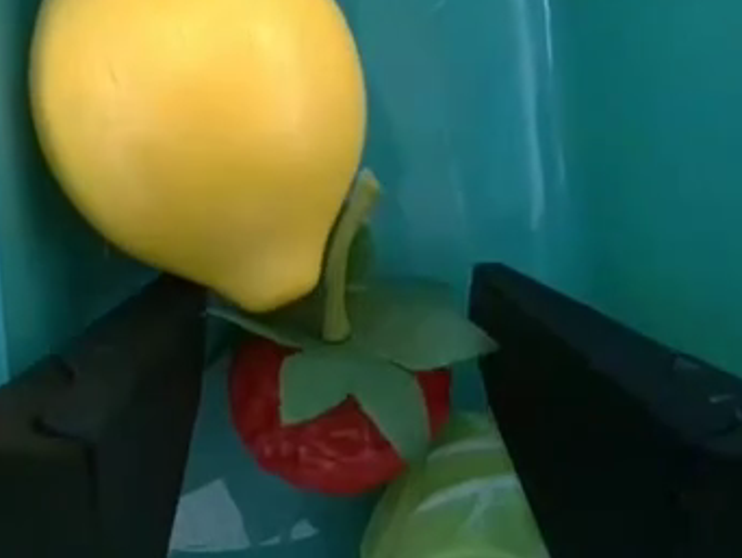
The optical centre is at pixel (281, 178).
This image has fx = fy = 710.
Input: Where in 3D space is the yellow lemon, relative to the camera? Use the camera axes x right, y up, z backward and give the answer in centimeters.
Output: [-0.9, 1.2, -7.8]
